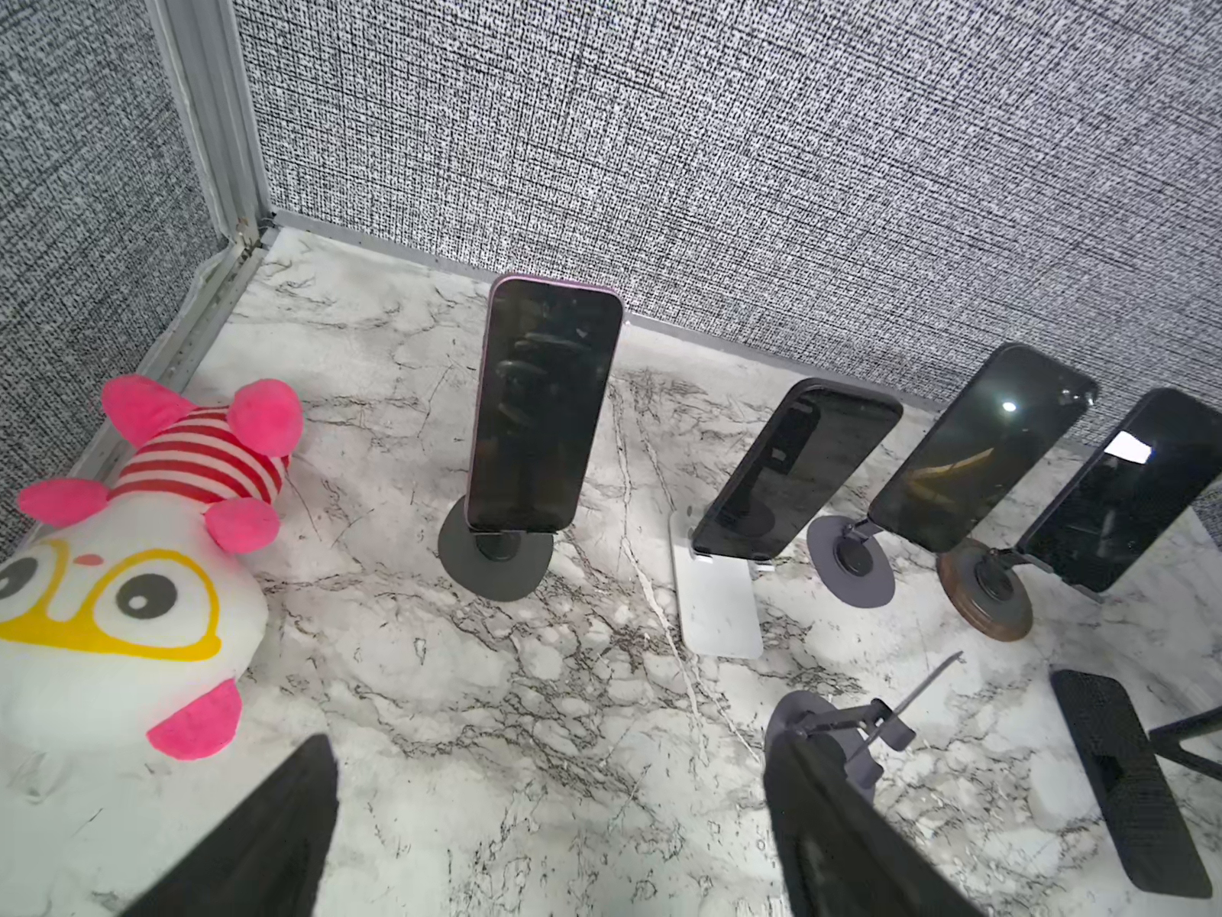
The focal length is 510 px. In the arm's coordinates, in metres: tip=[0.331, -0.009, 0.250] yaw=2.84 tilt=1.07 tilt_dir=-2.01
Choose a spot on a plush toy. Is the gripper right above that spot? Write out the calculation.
Plush toy: at (112, 625)
Spot straight below the gripper: (440, 817)
Gap right in the image ≈ -0.157 m
Gap up in the image ≈ 0.065 m
Image right, in the arm's axes = (cos(yaw), sin(yaw)) = (cos(2.84), sin(2.84)) = (-0.955, 0.297)
Image up, in the arm's axes = (-sin(yaw), cos(yaw)) = (-0.297, -0.955)
Move = gap right × image right + gap up × image up = -0.157 × (-0.955, 0.297) + 0.065 × (-0.297, -0.955) = (0.131, -0.109) m
Goal = tip + move = (0.331, -0.009) + (0.131, -0.109) = (0.462, -0.118) m
Length of the move = √(0.131² + (-0.109)²) = 0.170 m
Lined up (within 0.02 m)? 0.170 ≥ 0.02, so no
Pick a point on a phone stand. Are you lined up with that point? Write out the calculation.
Phone stand: at (494, 562)
Spot straight below the gripper: (440, 817)
Gap right in the image ≈ 0.024 m
Gap up in the image ≈ 0.147 m
Image right, in the arm's axes = (cos(yaw), sin(yaw)) = (cos(2.84), sin(2.84)) = (-0.955, 0.297)
Image up, in the arm's axes = (-sin(yaw), cos(yaw)) = (-0.297, -0.955)
Move = gap right × image right + gap up × image up = 0.024 × (-0.955, 0.297) + 0.147 × (-0.297, -0.955) = (-0.067, -0.133) m
Goal = tip + move = (0.331, -0.009) + (-0.067, -0.133) = (0.264, -0.142) m
Length of the move = √((-0.067)² + (-0.133)²) = 0.149 m
Lined up (within 0.02 m)? 0.149 ≥ 0.02, so no
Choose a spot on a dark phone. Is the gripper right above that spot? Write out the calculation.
Dark phone: at (1024, 396)
Spot straight below the gripper: (440, 817)
Gap right in the image ≈ 0.355 m
Gap up in the image ≈ 0.222 m
Image right, in the arm's axes = (cos(yaw), sin(yaw)) = (cos(2.84), sin(2.84)) = (-0.955, 0.297)
Image up, in the arm's axes = (-sin(yaw), cos(yaw)) = (-0.297, -0.955)
Move = gap right × image right + gap up × image up = 0.355 × (-0.955, 0.297) + 0.222 × (-0.297, -0.955) = (-0.405, -0.107) m
Goal = tip + move = (0.331, -0.009) + (-0.405, -0.107) = (-0.074, -0.116) m
Length of the move = √((-0.405)² + (-0.107)²) = 0.419 m
Lined up (within 0.02 m)? 0.419 ≥ 0.02, so no
